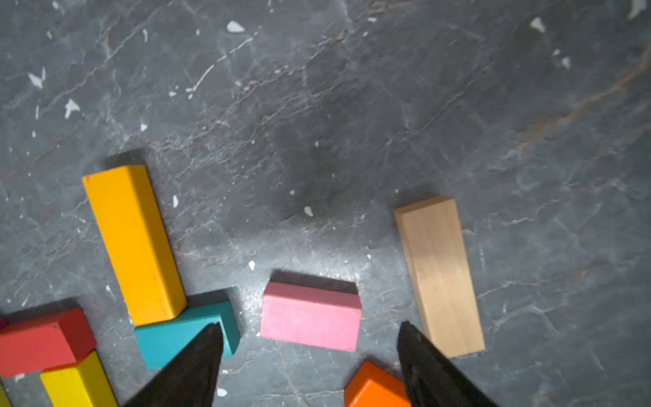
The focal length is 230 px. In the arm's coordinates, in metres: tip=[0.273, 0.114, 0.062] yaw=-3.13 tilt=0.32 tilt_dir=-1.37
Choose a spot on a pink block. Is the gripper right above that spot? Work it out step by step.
Pink block: at (313, 317)
Spot straight below the gripper: (323, 273)
Gap right in the picture ≈ -0.006 m
Gap up in the picture ≈ -0.020 m
Picture right, in the arm's axes = (cos(yaw), sin(yaw)) = (cos(-3.13), sin(-3.13)) = (-1.000, -0.012)
Picture up, in the arm's axes = (-sin(yaw), cos(yaw)) = (0.012, -1.000)
Move = gap right · picture right + gap up · picture up = -0.006 · (-1.000, -0.012) + (-0.020) · (0.012, -1.000) = (0.006, 0.020) m
Goal = tip + move = (0.273, 0.114) + (0.006, 0.020) = (0.279, 0.134) m
Distance to move = √(0.006² + 0.020²) = 0.021 m
Lined up (within 0.02 m)? 0.021 ≥ 0.02, so no
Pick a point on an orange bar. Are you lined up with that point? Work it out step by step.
Orange bar: at (374, 389)
Spot straight below the gripper: (323, 273)
Gap right in the picture ≈ 0.033 m
Gap up in the picture ≈ -0.067 m
Picture right, in the arm's axes = (cos(yaw), sin(yaw)) = (cos(-3.13), sin(-3.13)) = (-1.000, -0.012)
Picture up, in the arm's axes = (-sin(yaw), cos(yaw)) = (0.012, -1.000)
Move = gap right · picture right + gap up · picture up = 0.033 · (-1.000, -0.012) + (-0.067) · (0.012, -1.000) = (-0.034, 0.067) m
Goal = tip + move = (0.273, 0.114) + (-0.034, 0.067) = (0.239, 0.181) m
Distance to move = √((-0.034)² + 0.067²) = 0.075 m
Lined up (within 0.02 m)? 0.075 ≥ 0.02, so no
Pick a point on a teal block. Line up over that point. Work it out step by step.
Teal block: at (163, 338)
Spot straight below the gripper: (323, 273)
Gap right in the picture ≈ -0.100 m
Gap up in the picture ≈ -0.037 m
Picture right, in the arm's axes = (cos(yaw), sin(yaw)) = (cos(-3.13), sin(-3.13)) = (-1.000, -0.012)
Picture up, in the arm's axes = (-sin(yaw), cos(yaw)) = (0.012, -1.000)
Move = gap right · picture right + gap up · picture up = -0.100 · (-1.000, -0.012) + (-0.037) · (0.012, -1.000) = (0.100, 0.038) m
Goal = tip + move = (0.273, 0.114) + (0.100, 0.038) = (0.373, 0.152) m
Distance to move = √(0.100² + 0.038²) = 0.107 m
Lined up before moving (within 0.02 m)? 0.107 ≥ 0.02, so no
